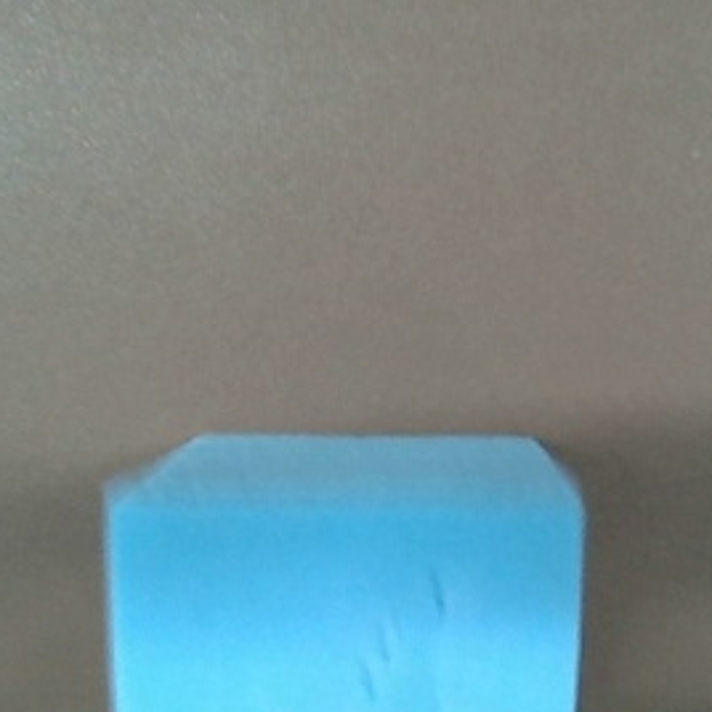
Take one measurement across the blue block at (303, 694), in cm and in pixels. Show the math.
Actual size ~ 5.7 cm
Edges: (112, 692), (575, 698)
Apparent size = sqrt((575 - 112)**2 + (698 - 692)**2) = 463 px
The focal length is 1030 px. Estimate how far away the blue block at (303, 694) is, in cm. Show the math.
Depth = focal length * actual size / apparent size = 1030 * 5.7 / 463 = 12.7 cm
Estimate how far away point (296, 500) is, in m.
0.127
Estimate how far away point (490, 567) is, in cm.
12.5
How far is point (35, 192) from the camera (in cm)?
17.4
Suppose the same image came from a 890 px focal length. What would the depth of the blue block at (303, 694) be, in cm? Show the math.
Depth = focal length * actual size / apparent size = 890 * 5.7 / 463 = 11.0 cm
